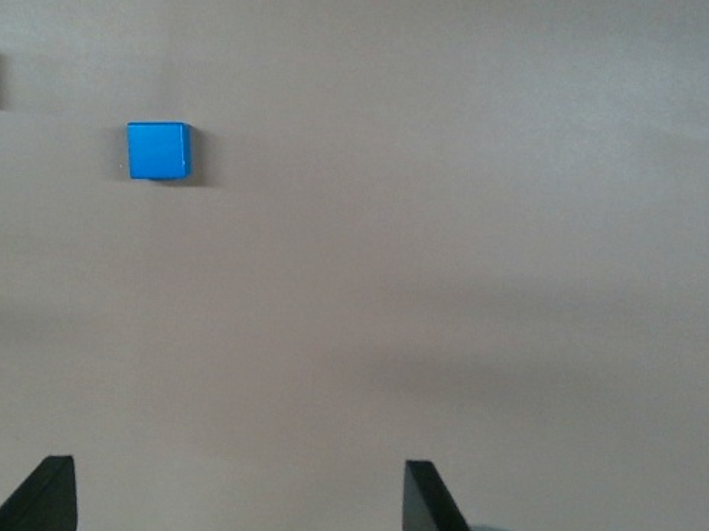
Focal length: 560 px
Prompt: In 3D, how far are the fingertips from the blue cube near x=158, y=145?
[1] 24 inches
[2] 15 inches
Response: [2] 15 inches

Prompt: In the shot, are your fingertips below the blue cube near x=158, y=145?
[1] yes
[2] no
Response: [1] yes

